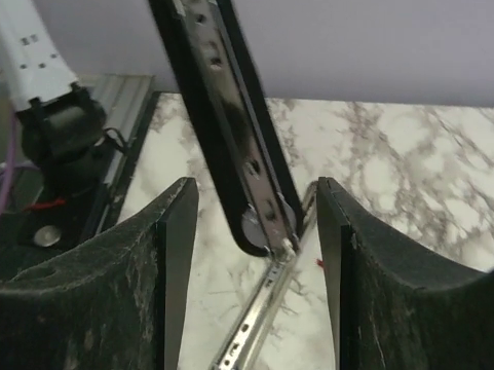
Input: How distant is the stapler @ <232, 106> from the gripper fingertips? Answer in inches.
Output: approx 1.8 in
